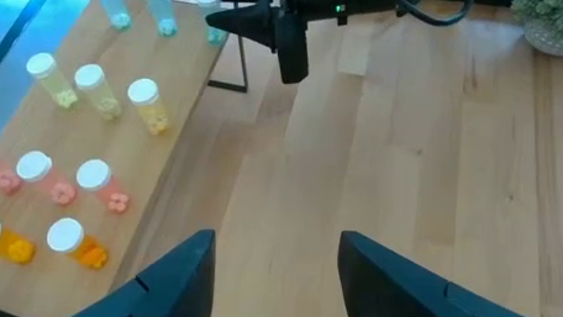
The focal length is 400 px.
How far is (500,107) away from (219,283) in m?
0.47

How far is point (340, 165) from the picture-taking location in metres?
0.56

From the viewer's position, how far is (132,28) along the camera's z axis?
48.7 cm

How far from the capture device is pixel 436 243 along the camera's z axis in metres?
0.50

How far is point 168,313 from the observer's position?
61mm

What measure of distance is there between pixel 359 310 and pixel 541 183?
1.813ft

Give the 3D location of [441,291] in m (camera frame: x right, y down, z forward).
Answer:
(0.028, 0.024, 0.072)

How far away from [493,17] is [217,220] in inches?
22.30

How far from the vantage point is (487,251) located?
1.630 feet

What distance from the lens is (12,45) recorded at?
1.96 meters

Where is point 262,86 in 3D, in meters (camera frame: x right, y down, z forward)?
(-0.031, -0.111, 0.632)

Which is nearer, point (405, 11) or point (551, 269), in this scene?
point (405, 11)

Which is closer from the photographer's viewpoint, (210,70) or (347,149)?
(210,70)

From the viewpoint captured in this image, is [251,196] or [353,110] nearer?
[251,196]

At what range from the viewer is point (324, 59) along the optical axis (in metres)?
0.66

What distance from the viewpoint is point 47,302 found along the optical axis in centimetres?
31.8

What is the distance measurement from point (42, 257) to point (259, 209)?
0.869 feet
